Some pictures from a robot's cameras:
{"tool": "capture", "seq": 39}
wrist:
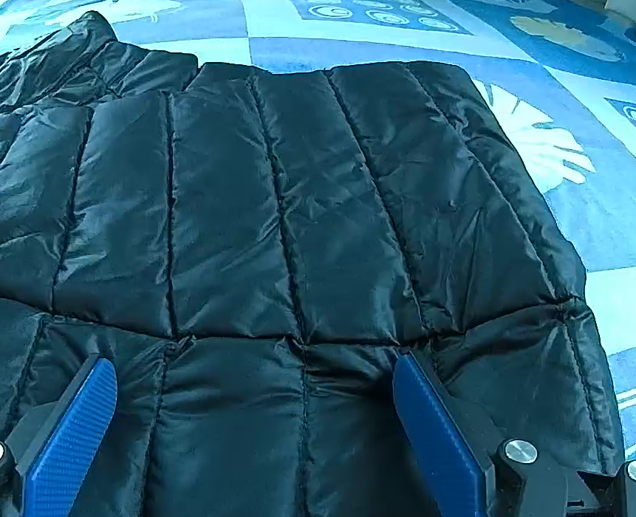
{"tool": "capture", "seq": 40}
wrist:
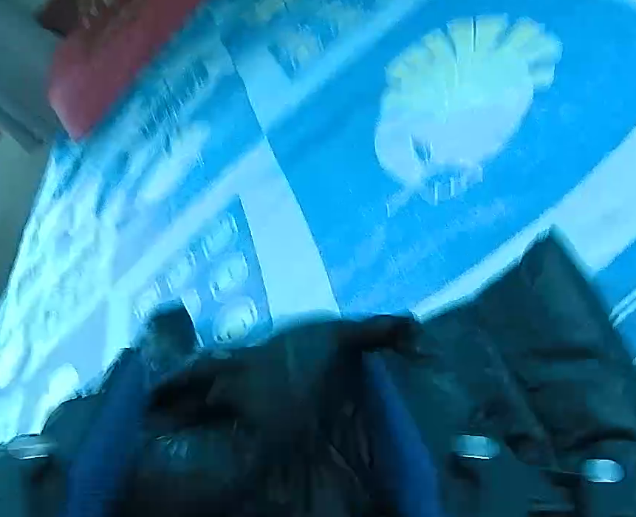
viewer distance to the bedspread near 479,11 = 10.4 in
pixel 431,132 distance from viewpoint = 9.7 in
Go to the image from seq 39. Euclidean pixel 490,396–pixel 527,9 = 22.4 in
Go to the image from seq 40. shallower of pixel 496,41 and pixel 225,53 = Pixel 496,41
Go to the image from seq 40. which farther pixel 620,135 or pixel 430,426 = Pixel 620,135
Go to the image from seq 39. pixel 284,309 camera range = 4.8 in
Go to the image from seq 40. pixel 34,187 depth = 64.9 in
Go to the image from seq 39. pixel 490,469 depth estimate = 2.6 in
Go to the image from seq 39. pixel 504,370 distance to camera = 4.1 in
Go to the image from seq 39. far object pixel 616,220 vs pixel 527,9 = Pixel 527,9
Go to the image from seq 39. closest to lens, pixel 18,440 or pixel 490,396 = Pixel 18,440
